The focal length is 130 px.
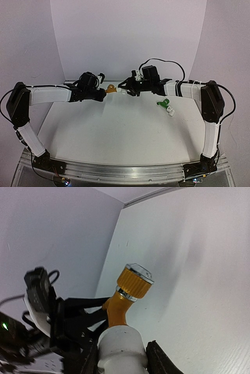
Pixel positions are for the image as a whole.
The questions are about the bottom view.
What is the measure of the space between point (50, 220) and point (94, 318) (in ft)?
1.68

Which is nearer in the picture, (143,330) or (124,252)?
(143,330)

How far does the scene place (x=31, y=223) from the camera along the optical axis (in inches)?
17.32

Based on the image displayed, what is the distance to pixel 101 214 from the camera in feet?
1.95

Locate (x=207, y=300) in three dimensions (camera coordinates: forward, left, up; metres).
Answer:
(0.220, -0.164, -0.039)

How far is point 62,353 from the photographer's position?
0.500 ft

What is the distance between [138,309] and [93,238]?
15.85 inches

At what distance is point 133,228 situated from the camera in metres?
0.48

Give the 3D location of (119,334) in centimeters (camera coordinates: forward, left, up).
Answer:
(8.9, 0.2, -3.8)

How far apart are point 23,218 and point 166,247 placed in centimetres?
56.0

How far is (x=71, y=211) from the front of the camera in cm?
51.8

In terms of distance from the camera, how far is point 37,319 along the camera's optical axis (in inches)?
5.77

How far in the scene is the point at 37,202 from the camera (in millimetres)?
428

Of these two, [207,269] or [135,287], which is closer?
[135,287]

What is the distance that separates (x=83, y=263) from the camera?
0.60 m

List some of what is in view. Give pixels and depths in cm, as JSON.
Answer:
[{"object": "faucet", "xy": [127, 294], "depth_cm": 14.7}]

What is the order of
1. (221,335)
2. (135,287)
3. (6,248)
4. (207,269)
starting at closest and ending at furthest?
(135,287), (221,335), (207,269), (6,248)

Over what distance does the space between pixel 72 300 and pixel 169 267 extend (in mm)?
235
